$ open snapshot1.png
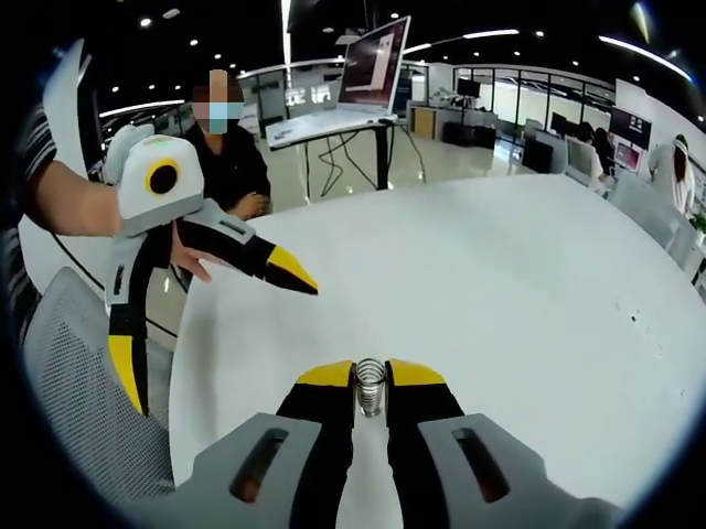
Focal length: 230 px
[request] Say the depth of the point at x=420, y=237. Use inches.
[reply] Roughly 13.3 in from the viewpoint.
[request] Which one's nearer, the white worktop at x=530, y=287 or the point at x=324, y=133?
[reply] It looks like the white worktop at x=530, y=287 is nearer.
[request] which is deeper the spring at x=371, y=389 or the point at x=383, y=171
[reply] That's the point at x=383, y=171.
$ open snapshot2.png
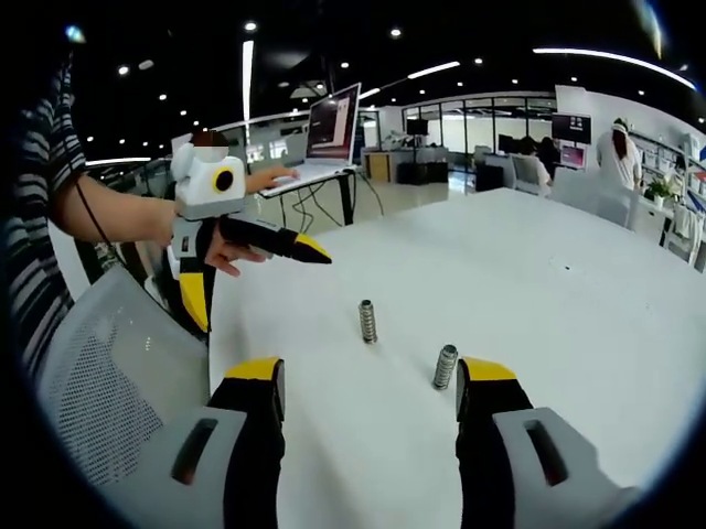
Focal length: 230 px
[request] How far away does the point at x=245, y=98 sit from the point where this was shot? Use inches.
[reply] Roughly 151.0 in from the viewpoint.
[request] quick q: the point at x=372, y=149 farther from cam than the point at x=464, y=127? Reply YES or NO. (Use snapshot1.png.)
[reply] NO.
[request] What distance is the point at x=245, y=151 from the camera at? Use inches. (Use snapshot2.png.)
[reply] It's 183.5 in away.
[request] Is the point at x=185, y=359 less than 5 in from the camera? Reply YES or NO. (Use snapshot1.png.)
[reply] NO.
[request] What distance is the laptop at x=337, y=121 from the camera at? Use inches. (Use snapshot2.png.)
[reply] It's about 24.0 in away.
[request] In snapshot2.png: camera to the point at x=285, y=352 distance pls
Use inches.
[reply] 10.1 in.
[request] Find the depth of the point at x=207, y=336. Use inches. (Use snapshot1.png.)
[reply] Around 8.4 in.
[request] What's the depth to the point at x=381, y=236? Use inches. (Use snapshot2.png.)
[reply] That's 21.5 in.
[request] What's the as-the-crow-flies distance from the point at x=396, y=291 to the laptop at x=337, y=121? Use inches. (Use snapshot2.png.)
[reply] I get 21.5 in.
